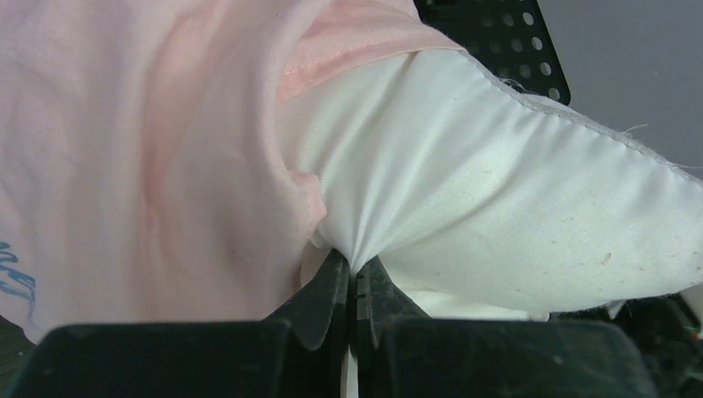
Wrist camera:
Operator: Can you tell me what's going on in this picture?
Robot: Two dark gripper jaws are pinching bunched white fabric beside a light pink cloth with some blue marking on it.
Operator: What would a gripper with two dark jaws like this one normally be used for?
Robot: It is normally used to grasp and hold objects so they can be moved.
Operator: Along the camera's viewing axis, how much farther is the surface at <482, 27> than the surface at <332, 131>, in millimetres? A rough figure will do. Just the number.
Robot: 466
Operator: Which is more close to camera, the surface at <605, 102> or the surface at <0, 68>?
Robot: surface at <0, 68>
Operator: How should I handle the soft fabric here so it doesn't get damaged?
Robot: Hold it gently but securely, and avoid yanking it so the seams don't tear.
